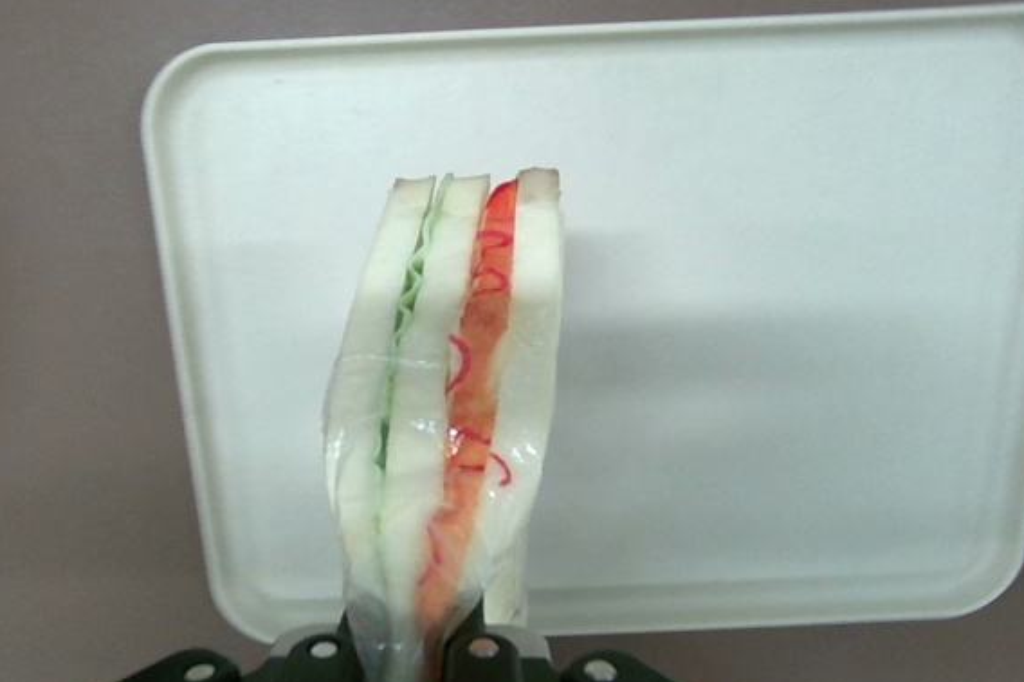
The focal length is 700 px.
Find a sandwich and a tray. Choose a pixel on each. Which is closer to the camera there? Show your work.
Sandwich: at (448, 415), depth ≈ 13.8 cm
Tray: at (833, 323), depth ≈ 30.5 cm
Depths: 13.8 < 30.5
Answer: sandwich
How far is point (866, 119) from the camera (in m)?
0.285
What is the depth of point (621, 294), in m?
0.301
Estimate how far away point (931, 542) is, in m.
0.330
